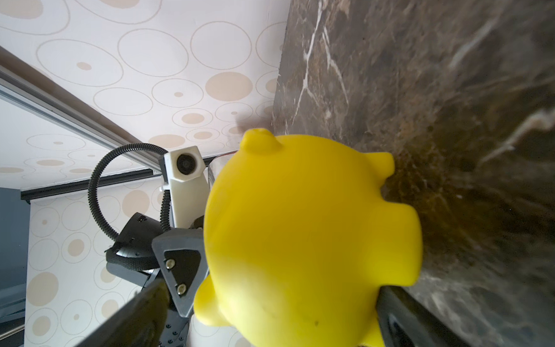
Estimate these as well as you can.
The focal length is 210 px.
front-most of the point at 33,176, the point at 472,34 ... The point at 472,34.
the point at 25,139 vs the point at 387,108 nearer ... The point at 387,108.
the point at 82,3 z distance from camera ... 24.9 cm.
